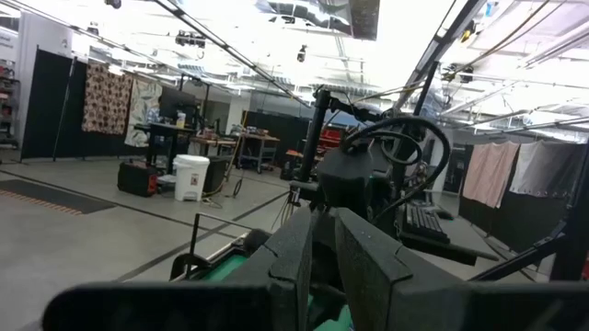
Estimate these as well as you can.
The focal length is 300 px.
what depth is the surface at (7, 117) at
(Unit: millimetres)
4006
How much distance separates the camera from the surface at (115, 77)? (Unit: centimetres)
476
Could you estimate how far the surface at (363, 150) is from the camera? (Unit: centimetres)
36
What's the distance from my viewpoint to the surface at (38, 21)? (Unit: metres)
4.06
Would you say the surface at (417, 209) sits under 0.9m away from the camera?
Nope
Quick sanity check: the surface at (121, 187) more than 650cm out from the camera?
Nope
